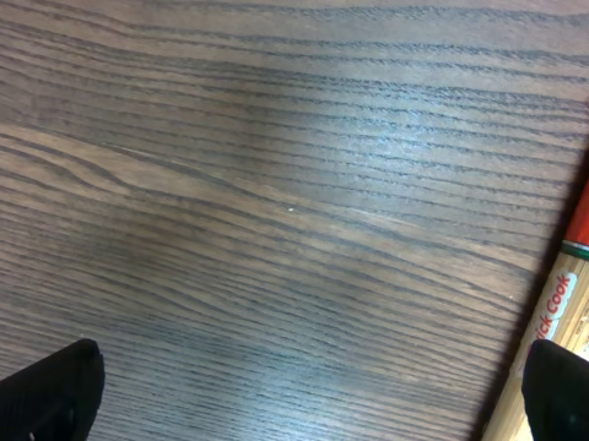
Input: I'd like the distance from the camera to point (140,321). Measure in metres. Leave out the unit.
Output: 0.181
Input: Does point (253,140) sit beyond the 0.23 m mark from the camera?
Output: No
Input: How far is point (10,364) from where the picture was taken? Measure in metres. Leave out the unit.
Output: 0.185
